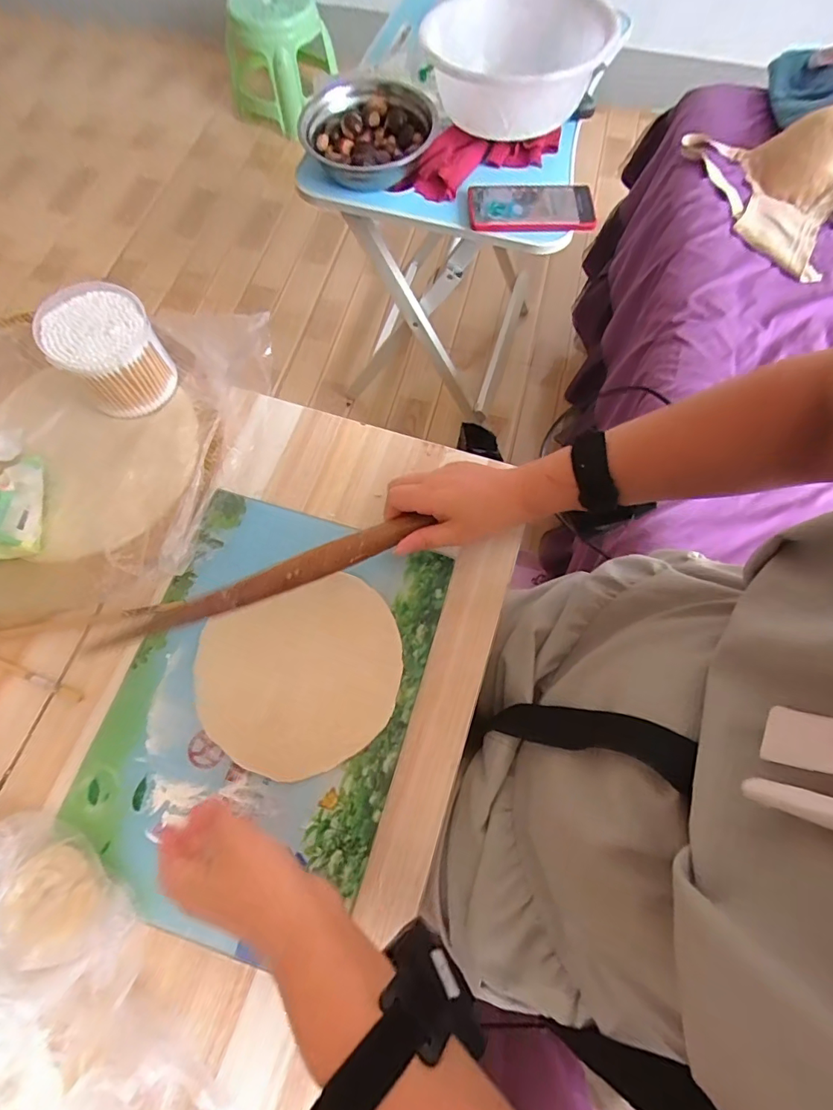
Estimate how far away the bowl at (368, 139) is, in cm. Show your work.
Edges: (298, 129), (438, 129)
Physical size ~ 19.3 cm
Apparent size = 438 - 298 = 140 px
Focal length ~ 470 px
Depth = focal length * physical size / apparent size = 470 * 19.3 / 140 = 64.8 cm
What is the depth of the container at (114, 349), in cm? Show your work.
Edges: (69, 287), (140, 417)
Physical size ~ 14.6 cm
Apparent size = sqrt((140 - 69)**2 + (417 - 287)**2) = 148 px
Depth = focal length * physical size / apparent size = 470 * 14.6 / 148 = 46.4 cm
